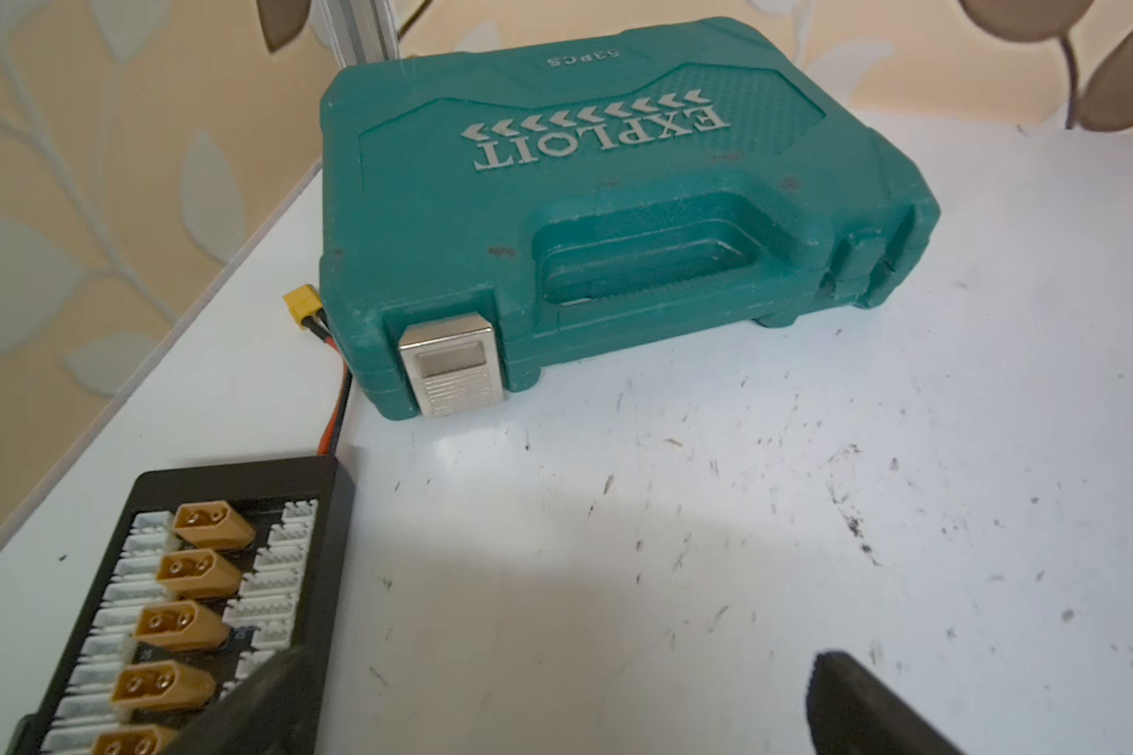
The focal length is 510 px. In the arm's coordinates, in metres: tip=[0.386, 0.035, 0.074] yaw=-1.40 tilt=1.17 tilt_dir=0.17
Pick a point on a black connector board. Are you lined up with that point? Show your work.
Black connector board: pixel (287, 499)
Where the gripper would land, going straight down: (562, 738)
Offset right in the picture ~ -0.090 m
Offset up in the picture ~ 0.060 m
Picture right, in the arm's axes = (cos(yaw), sin(yaw)) = (cos(-1.40), sin(-1.40)) = (0.170, -0.985)
Picture up, in the arm's axes = (-sin(yaw), cos(yaw)) = (0.985, 0.170)
Move = offset right * picture right + offset up * picture up = -0.090 * (0.170, -0.985) + 0.060 * (0.985, 0.170) = (0.044, 0.099) m
Target = tip + move = (0.386, 0.035) + (0.044, 0.099) = (0.430, 0.134) m
Distance to move = sqrt(0.044**2 + 0.099**2) = 0.108 m
Lined up (within 0.02 m)? 0.108 >= 0.02, so no
